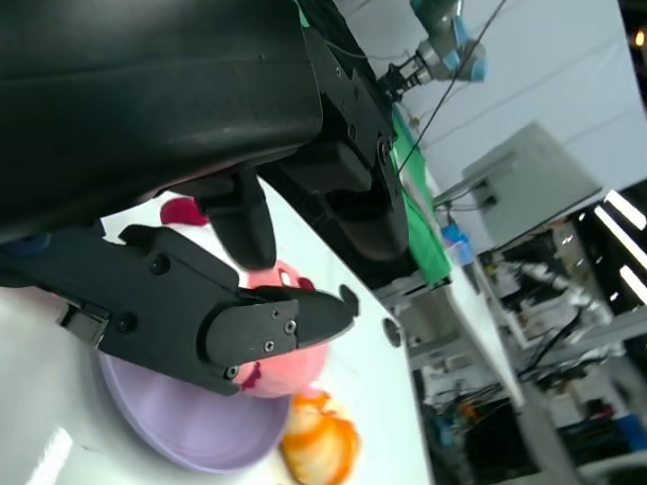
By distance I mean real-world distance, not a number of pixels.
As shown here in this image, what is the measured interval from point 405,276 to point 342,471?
27.23 inches

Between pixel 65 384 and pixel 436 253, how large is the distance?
865 millimetres

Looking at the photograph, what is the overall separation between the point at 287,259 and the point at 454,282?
0.77 metres

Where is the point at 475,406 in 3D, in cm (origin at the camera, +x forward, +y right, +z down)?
(212.6, 78.4, 84.2)

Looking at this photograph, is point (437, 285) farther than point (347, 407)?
Yes

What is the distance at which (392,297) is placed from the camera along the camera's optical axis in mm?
1045

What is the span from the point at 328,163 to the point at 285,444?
311mm

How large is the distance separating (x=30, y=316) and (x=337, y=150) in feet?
0.77

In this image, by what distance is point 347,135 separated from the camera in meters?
0.12

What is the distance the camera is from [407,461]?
561 millimetres

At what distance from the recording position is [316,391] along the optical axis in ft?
1.41

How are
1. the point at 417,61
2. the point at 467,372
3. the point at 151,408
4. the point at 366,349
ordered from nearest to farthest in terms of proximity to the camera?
the point at 151,408 < the point at 366,349 < the point at 417,61 < the point at 467,372

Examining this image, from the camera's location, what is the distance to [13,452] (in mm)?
217

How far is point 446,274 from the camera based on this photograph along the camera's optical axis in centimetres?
102.5

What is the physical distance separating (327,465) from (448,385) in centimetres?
203.0

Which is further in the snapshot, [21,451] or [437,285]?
[437,285]

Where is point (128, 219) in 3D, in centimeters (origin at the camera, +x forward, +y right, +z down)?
(36.2, -16.8, -2.0)

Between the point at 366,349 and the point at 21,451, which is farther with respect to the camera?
the point at 366,349

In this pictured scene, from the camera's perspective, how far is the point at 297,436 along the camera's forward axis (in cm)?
36.0

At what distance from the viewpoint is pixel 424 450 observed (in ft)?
2.03

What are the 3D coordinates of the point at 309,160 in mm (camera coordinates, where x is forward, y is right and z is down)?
(122, -4, -24)

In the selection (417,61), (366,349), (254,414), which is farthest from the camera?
(417,61)

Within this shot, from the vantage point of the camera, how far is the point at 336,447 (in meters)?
0.37
